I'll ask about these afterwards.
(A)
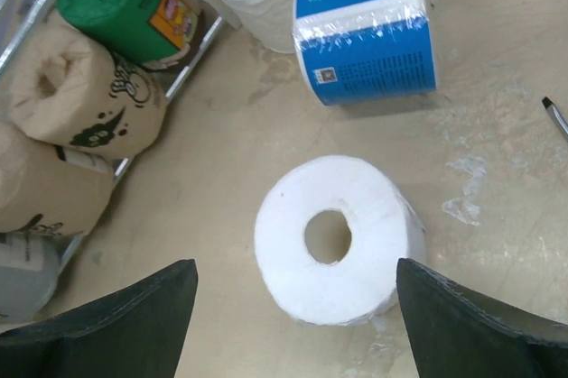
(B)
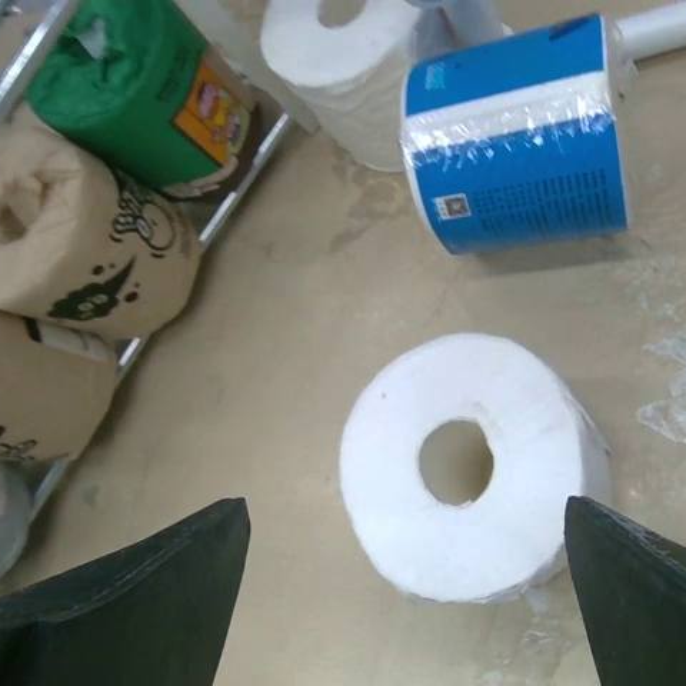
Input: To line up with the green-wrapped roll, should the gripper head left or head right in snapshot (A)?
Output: left
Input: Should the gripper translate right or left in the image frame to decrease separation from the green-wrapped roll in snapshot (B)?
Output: left
